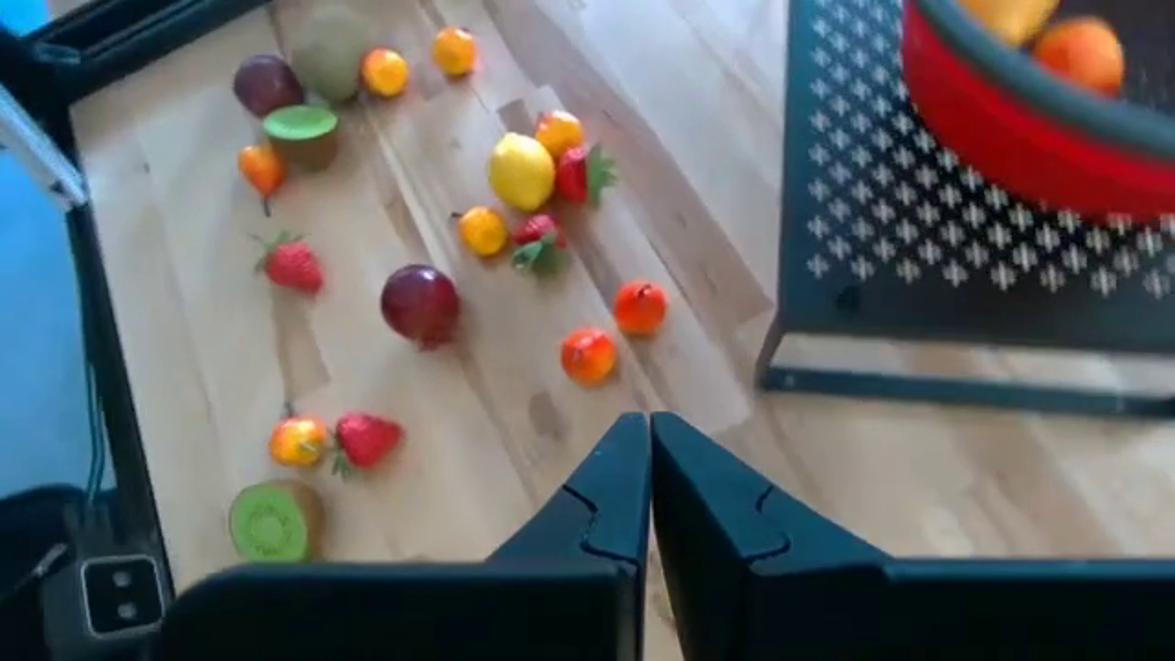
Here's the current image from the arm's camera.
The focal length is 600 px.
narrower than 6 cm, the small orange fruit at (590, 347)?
yes
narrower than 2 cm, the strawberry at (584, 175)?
no
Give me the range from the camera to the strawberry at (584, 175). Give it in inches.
14.9 in
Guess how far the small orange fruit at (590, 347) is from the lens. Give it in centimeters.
34.3 cm
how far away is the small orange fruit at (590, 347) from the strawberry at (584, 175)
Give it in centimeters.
11.4 cm
